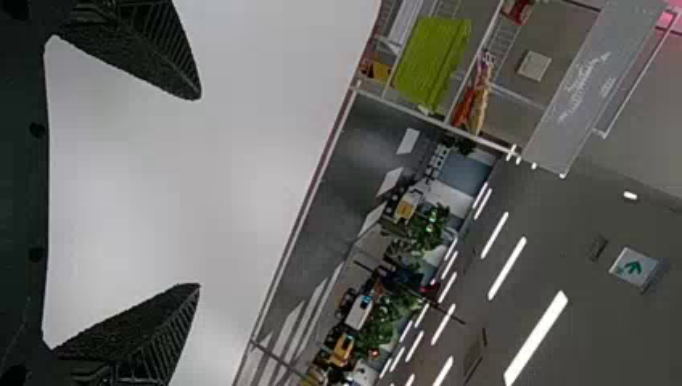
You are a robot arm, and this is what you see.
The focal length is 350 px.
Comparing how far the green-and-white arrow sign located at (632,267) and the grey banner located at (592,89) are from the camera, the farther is the green-and-white arrow sign.
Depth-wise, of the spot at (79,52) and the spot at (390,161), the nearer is the spot at (79,52).
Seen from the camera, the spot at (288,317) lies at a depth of 15ft.
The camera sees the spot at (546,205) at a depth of 19ft.
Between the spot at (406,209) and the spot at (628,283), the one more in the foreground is the spot at (628,283).
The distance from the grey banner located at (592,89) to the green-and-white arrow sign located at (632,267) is 6ft.
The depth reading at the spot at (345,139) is 11ft.
